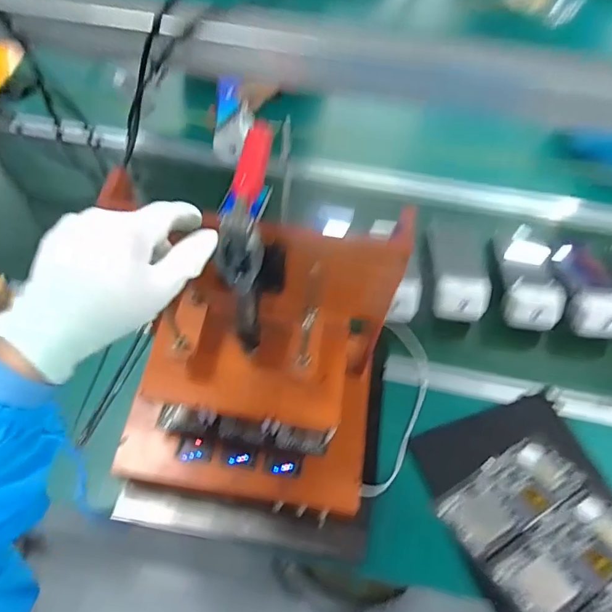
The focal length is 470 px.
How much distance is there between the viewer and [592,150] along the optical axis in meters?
1.167

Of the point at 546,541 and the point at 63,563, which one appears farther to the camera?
the point at 63,563

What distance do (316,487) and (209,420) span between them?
0.555 ft

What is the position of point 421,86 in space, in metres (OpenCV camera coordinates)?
(0.293, -0.560, 1.303)

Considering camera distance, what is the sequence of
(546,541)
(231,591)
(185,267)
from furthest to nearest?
(231,591), (546,541), (185,267)

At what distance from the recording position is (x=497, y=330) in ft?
2.747

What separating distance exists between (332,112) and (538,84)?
51.0cm

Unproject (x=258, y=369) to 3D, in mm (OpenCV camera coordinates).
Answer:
(-56, 74, 520)

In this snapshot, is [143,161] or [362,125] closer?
[143,161]

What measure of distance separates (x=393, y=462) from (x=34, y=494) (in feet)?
1.696

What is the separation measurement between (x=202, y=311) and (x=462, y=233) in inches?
23.98

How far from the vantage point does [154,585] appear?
128.0 cm

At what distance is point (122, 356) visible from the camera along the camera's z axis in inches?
29.36

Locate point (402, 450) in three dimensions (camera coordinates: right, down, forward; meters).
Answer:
(0.142, 0.221, 0.689)

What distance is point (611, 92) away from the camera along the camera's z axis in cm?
110.4

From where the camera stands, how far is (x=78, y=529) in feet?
4.012

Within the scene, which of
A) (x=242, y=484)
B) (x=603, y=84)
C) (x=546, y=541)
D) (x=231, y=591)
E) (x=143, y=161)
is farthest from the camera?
(x=231, y=591)

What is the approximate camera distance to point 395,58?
4.200 ft

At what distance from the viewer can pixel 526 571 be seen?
44.2 centimetres

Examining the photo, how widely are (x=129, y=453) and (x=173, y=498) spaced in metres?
0.085

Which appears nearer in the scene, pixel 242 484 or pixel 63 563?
pixel 242 484

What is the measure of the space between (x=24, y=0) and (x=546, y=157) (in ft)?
3.834

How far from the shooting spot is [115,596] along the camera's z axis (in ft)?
4.085
